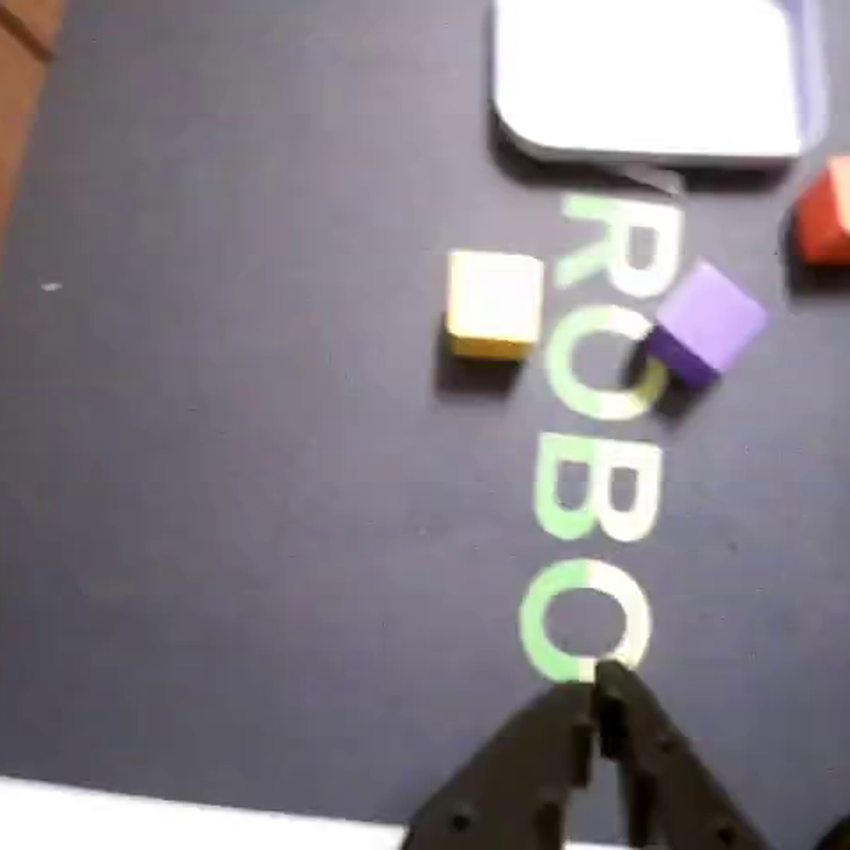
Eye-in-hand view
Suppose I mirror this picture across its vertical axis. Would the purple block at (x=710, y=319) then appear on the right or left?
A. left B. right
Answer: A
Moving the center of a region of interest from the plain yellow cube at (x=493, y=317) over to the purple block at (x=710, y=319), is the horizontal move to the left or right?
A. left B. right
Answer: B
